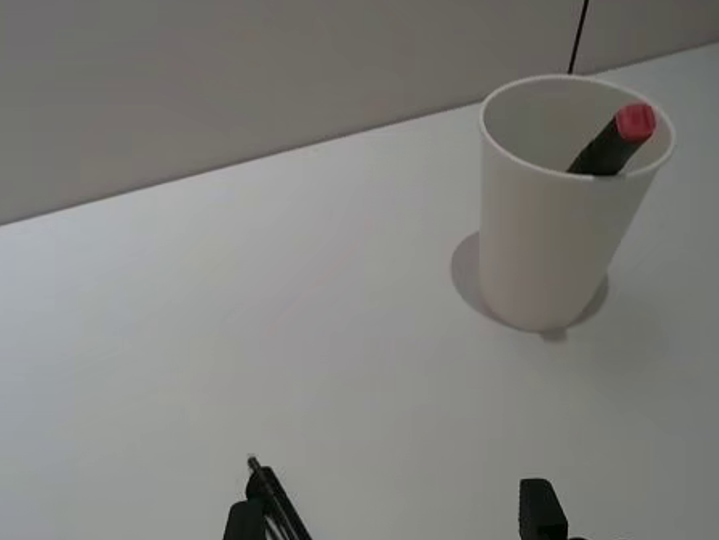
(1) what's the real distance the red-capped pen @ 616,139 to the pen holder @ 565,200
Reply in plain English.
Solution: That's roughly 1.4 inches.
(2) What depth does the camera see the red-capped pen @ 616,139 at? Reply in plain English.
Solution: 9.3 inches or so.
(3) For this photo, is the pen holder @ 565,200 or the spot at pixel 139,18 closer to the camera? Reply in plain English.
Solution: The pen holder @ 565,200, by the look of it.
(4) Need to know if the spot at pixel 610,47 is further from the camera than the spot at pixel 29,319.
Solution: Yep.
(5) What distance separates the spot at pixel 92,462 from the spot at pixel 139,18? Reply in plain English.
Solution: I'd say 9.9 inches.
